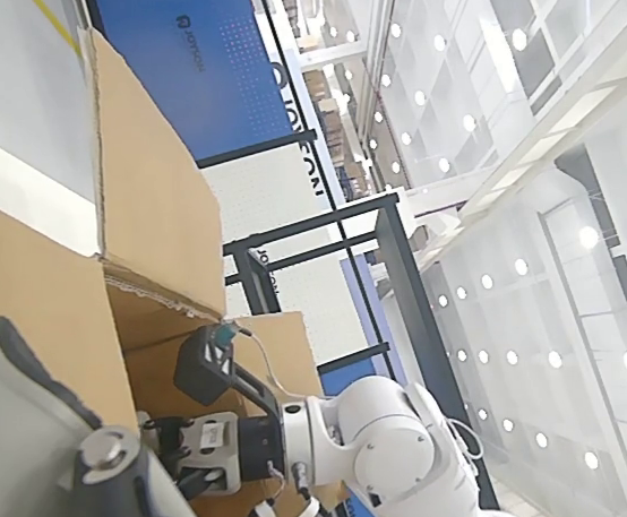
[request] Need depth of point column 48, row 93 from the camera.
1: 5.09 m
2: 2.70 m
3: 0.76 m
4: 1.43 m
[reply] 2: 2.70 m
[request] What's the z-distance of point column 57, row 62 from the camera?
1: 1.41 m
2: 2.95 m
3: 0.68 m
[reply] 2: 2.95 m
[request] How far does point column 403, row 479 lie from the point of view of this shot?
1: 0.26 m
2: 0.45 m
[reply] 2: 0.45 m
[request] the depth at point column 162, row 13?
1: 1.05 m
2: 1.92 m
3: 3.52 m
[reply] 3: 3.52 m
